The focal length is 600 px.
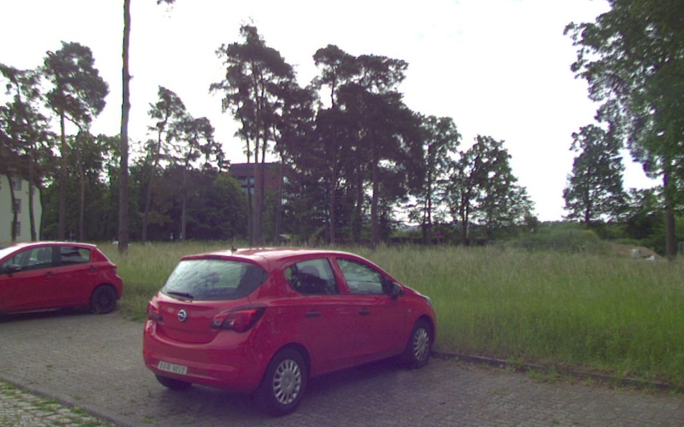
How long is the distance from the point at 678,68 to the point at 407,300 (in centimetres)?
2367

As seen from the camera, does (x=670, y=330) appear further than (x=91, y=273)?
No

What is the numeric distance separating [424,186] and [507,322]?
1929 inches

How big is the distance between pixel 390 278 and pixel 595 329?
2675 millimetres

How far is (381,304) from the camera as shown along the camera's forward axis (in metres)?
6.66

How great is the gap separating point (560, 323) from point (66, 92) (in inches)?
1842

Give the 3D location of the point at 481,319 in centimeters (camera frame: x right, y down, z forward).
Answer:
(188, 141, 851)

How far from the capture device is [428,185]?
5670 cm

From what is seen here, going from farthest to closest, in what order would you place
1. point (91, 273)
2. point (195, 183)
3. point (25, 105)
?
point (195, 183), point (25, 105), point (91, 273)

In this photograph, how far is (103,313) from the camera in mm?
12058

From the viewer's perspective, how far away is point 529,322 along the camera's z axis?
26.7ft

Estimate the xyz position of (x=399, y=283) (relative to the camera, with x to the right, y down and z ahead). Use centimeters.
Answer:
(66, 80, 721)

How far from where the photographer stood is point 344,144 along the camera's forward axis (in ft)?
182

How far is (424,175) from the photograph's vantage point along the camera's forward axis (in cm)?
5668

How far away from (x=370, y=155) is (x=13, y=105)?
43597 mm

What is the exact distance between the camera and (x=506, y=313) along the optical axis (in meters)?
8.41

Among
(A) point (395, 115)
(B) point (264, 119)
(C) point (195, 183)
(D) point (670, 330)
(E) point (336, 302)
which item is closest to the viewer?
(E) point (336, 302)

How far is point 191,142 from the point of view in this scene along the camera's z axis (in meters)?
77.5

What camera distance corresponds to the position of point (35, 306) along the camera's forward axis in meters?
11.0

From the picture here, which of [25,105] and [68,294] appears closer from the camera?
[68,294]

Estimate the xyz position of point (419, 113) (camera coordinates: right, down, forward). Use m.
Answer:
(6.63, -8.47, 53.64)

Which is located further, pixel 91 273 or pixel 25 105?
pixel 25 105

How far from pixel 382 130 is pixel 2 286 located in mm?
52664
